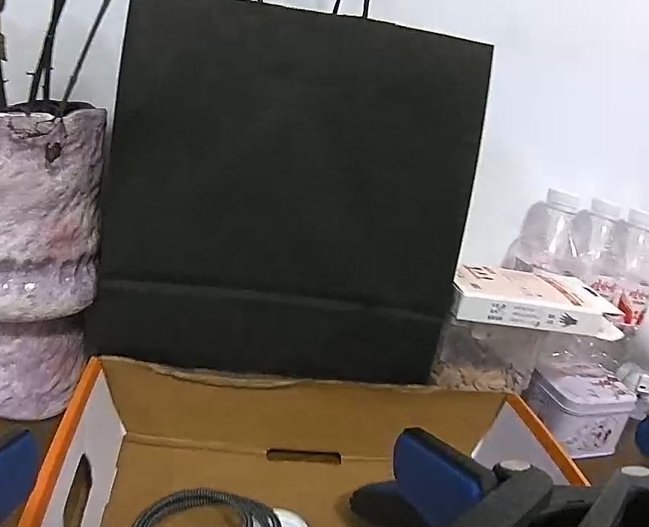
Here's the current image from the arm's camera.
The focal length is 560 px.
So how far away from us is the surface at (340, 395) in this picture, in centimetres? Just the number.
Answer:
40.4
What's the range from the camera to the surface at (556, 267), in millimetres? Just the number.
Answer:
535
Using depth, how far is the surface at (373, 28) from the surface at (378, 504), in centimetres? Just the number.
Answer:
30.5
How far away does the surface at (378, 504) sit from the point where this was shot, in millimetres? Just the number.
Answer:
324
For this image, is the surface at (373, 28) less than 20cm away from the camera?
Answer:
no
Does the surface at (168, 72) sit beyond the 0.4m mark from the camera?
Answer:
no
